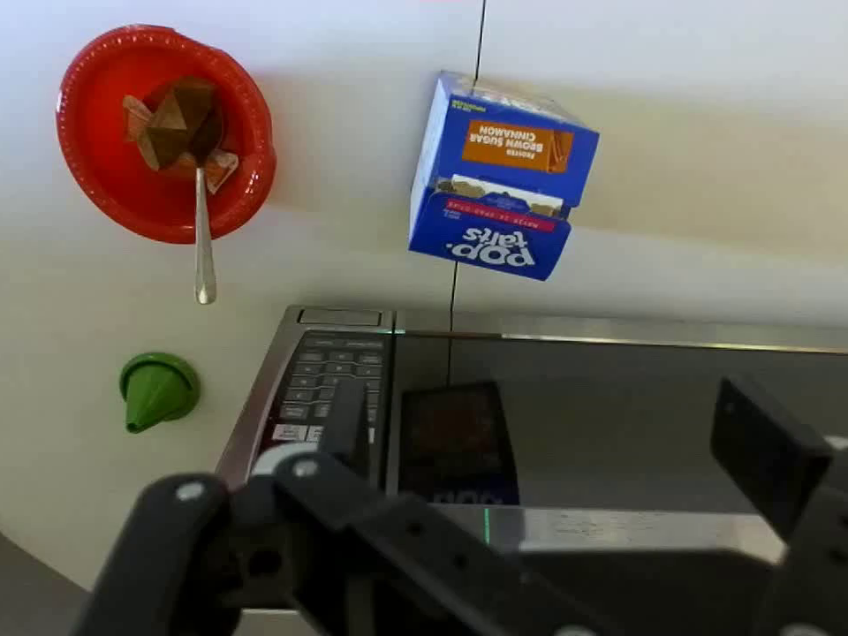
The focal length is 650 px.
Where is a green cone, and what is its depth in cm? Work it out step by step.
Pixel: (160, 392)
Endpoints: (157, 352), (164, 421)
Size in the image = sqrt((164 - 157)^2 + (421 - 352)^2) = 69 px
True size: about 6.2 cm
Distance from the camera = focal length * true size / size in the image = 650 * 6.2 / 69 = 58.4 cm
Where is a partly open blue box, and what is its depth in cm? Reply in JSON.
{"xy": [506, 173], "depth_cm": 37.3}
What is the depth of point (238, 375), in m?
0.599
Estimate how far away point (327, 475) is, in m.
0.113
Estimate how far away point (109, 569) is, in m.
0.089
